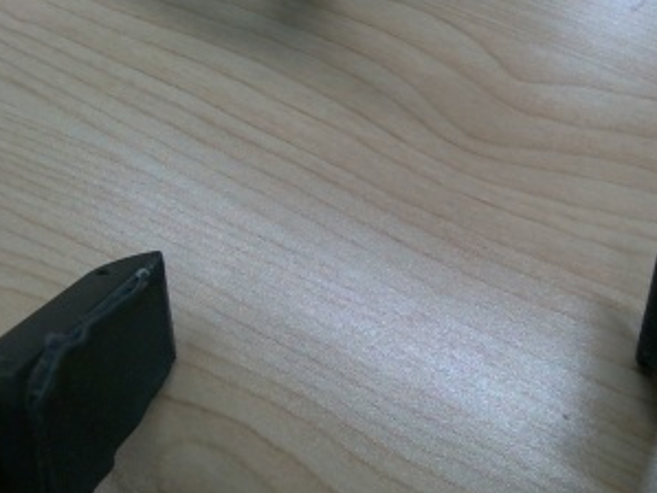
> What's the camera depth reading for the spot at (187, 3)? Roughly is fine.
Maybe 148 mm.
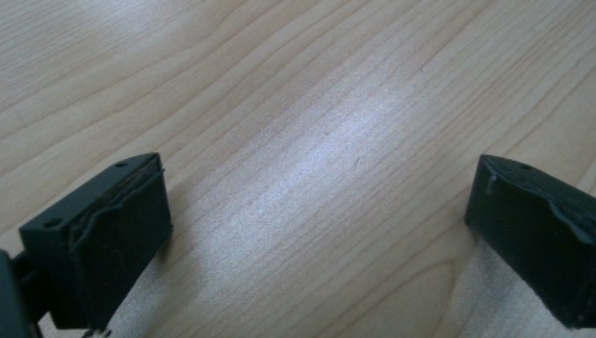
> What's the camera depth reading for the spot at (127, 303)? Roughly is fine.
Maybe 86 mm.
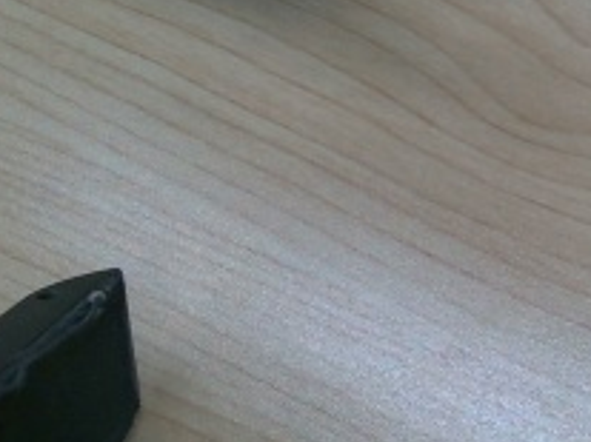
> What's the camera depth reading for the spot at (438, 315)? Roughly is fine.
Maybe 101 mm.
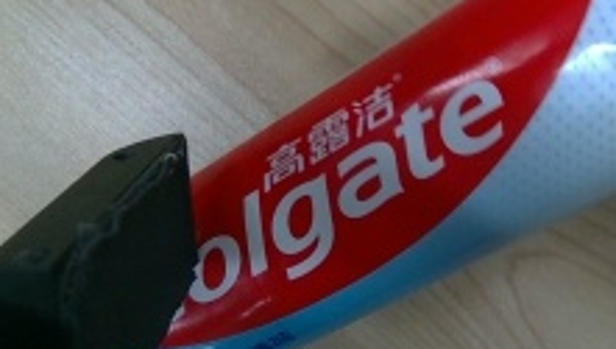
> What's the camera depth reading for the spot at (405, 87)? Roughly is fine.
Maybe 84 mm.
